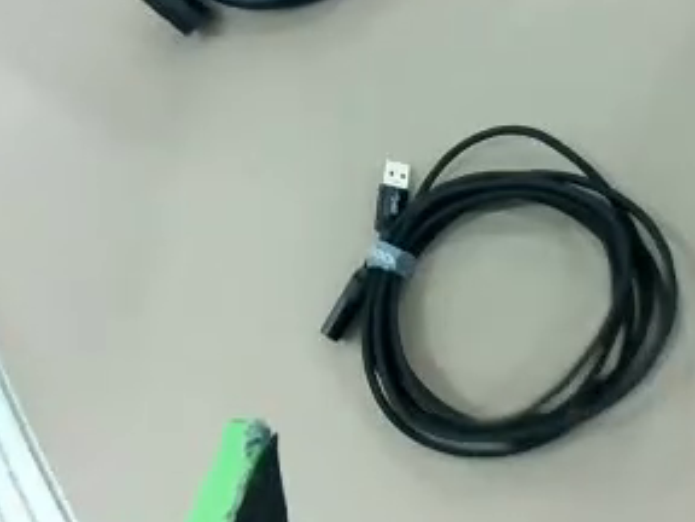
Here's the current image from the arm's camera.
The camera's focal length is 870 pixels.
Which is farther from the spot the photo was taken from, pixel <109, 424> or pixel <257, 457>?
Answer: Pixel <109, 424>
How far from the camera would you say pixel <56, 506> is (meters)?
Answer: 0.622 metres
Which is nearer to the camera, would you say: pixel <83, 293> or pixel <394, 209>?
Answer: Pixel <394, 209>
